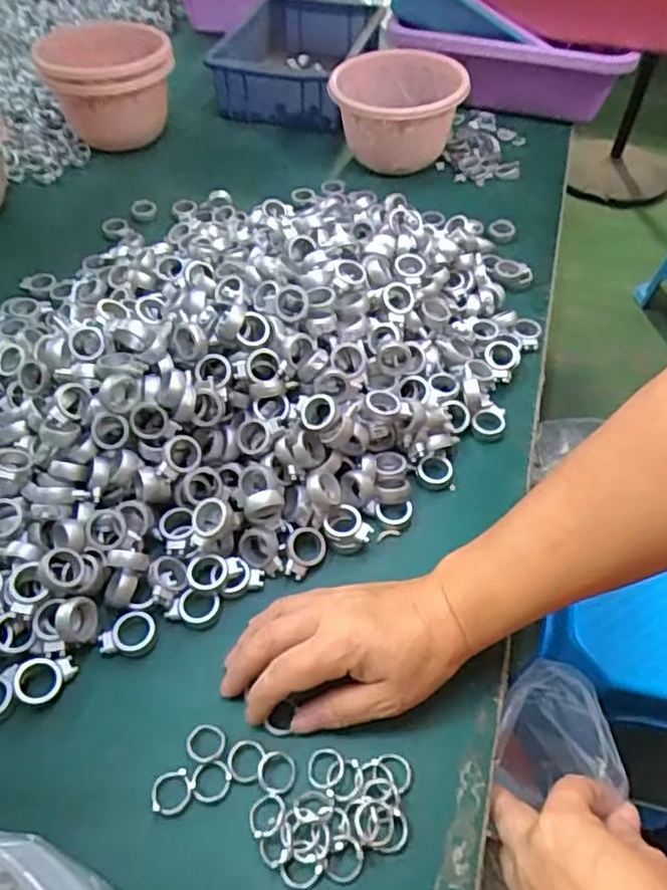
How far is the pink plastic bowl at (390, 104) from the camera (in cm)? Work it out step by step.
Opposite edges: (327, 89), (471, 89)
Real size: about 16.0 cm
Size in pixels = 471 - 327 = 144 px
Focal length: about 650 px
Distance from the camera = focal length * real size / size in pixels = 650 * 16.0 / 144 = 72.2 cm
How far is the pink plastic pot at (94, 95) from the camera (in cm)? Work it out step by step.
Opposite edges: (33, 60), (175, 60)
Real size: about 17.3 cm
Size in pixels = 175 - 33 = 142 px
Distance from the camera = focal length * real size / size in pixels = 650 * 17.3 / 142 = 79.2 cm
